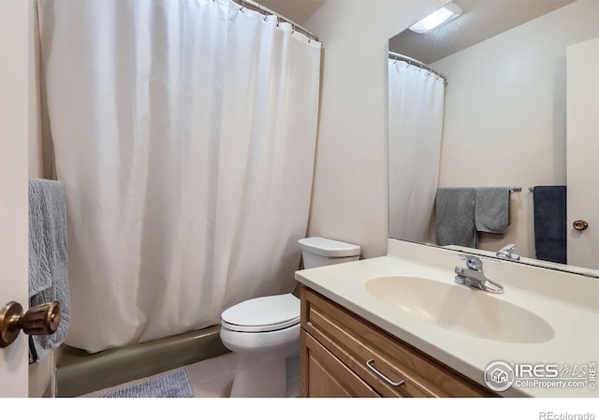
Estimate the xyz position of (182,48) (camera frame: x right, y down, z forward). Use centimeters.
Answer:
(-61, -85, 136)

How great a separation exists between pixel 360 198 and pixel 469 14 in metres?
0.91

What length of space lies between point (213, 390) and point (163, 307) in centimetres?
53

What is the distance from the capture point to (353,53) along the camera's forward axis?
59.6 inches

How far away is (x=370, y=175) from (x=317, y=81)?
804mm

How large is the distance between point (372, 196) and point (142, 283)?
4.40 ft

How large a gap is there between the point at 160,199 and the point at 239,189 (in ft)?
1.40

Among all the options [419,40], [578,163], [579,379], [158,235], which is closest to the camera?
[579,379]

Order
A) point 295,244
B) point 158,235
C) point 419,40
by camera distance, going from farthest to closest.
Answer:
point 295,244
point 158,235
point 419,40

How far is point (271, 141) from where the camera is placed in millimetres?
1663

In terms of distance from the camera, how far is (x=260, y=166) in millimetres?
1620

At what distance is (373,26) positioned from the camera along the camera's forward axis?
54.1 inches

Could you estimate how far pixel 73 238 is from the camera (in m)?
1.20

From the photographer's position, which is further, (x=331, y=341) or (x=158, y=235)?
(x=158, y=235)

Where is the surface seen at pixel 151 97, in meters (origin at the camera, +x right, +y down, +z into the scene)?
(-0.76, -0.57, 1.32)

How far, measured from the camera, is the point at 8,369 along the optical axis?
393 millimetres

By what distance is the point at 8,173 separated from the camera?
1.32 ft

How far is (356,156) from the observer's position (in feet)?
4.96

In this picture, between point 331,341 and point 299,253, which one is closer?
point 331,341

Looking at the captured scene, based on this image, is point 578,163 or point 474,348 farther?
point 578,163

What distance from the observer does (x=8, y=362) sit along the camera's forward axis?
0.39 m

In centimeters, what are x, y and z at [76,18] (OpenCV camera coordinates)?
(-98, -84, 113)

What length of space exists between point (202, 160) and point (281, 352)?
3.57 feet
